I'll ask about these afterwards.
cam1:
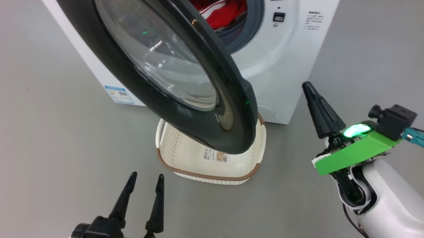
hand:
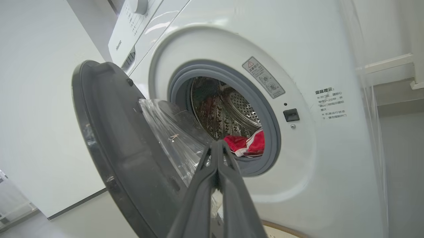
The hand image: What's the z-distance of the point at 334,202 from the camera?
304mm
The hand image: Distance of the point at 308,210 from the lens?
366mm
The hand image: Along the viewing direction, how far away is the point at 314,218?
366mm
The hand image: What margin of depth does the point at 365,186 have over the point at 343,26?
78mm
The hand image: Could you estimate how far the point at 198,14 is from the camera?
268mm
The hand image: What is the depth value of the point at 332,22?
172mm
